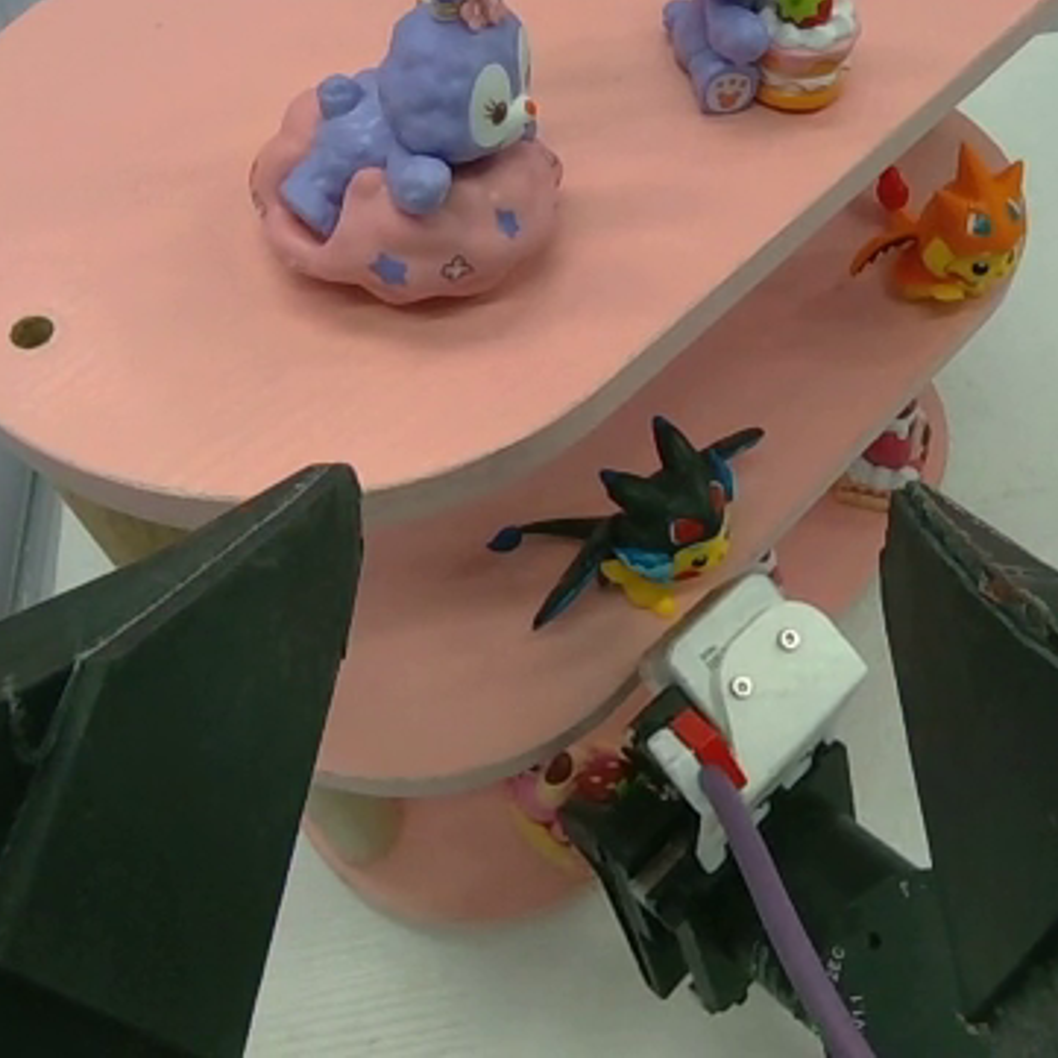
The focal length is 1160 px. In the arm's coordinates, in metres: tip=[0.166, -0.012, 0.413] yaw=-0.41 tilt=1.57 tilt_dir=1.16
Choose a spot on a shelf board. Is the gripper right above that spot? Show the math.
Shelf board: at (71, 191)
Where the gripper would land: (626, 688)
Offset right in the image: about -0.122 m
Offset up in the image: about 0.103 m
Image right, in the arm's axes = (cos(yaw), sin(yaw)) = (cos(-0.41), sin(-0.41)) = (0.917, -0.399)
Image up, in the arm's axes = (-sin(yaw), cos(yaw)) = (0.399, 0.917)
Move = offset right * image right + offset up * image up = -0.122 * (0.917, -0.399) + 0.103 * (0.399, 0.917) = (-0.071, 0.143) m
New position = tip + move = (0.166, -0.012) + (-0.071, 0.143) = (0.095, 0.131) m
Distance to move = sqrt((-0.071)^2 + 0.143^2) = 0.160 m
Lined up (within 0.02 m)? 0.160 >= 0.02, so no
